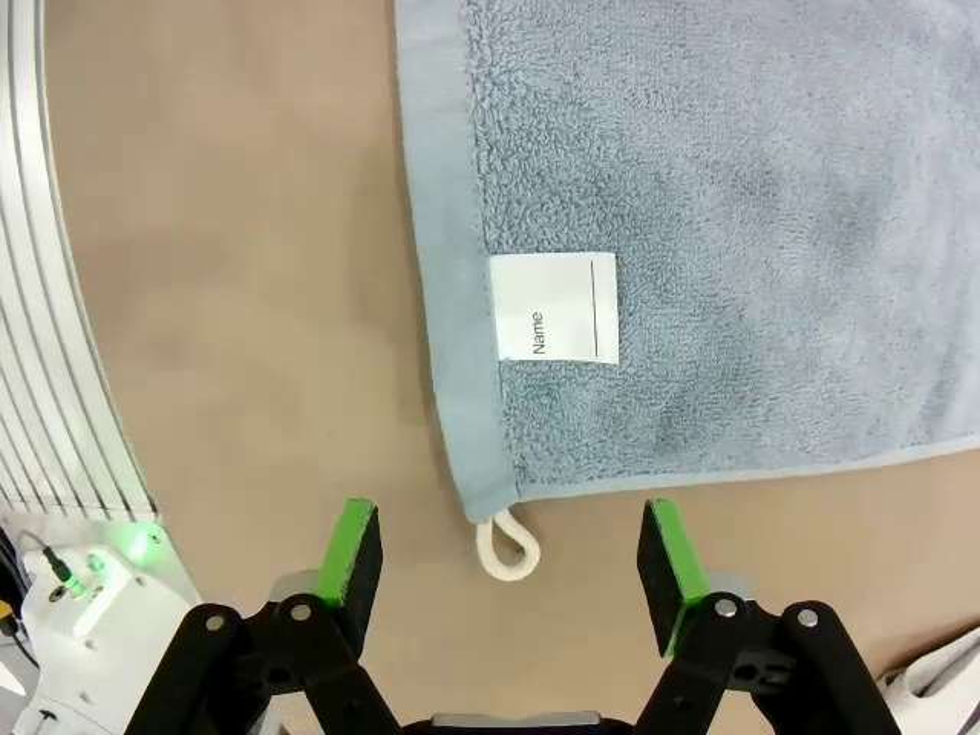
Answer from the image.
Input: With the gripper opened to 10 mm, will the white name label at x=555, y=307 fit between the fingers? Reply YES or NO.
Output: NO
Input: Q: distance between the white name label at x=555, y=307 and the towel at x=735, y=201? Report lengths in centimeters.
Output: roughly 5.9 cm
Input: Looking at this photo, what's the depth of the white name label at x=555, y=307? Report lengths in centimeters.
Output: roughly 15.1 cm
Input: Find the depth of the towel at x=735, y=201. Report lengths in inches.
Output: roughly 5.4 in
